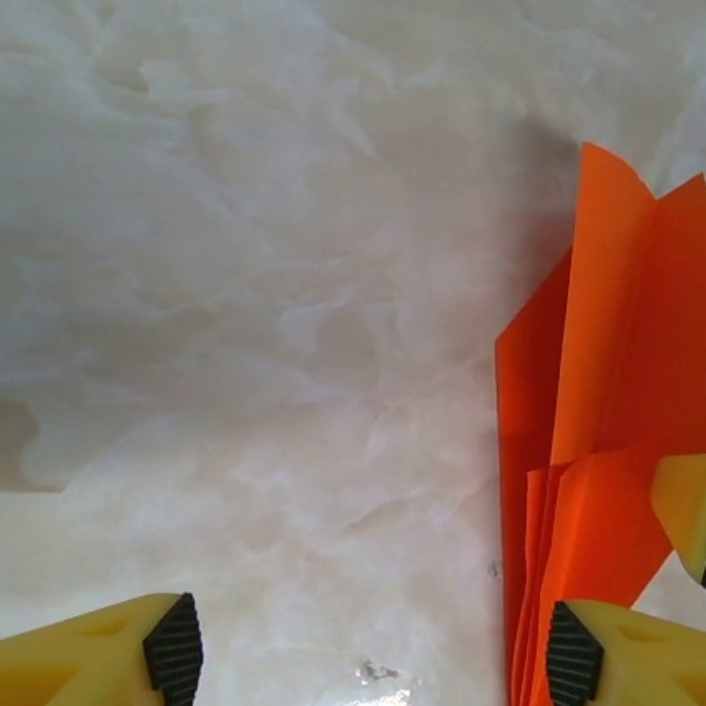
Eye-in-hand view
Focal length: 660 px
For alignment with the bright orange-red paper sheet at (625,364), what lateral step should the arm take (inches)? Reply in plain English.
3.3 in to the right to line up with the bright orange-red paper sheet.
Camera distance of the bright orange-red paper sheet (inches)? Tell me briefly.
Roughly 8.6 in from the viewpoint.
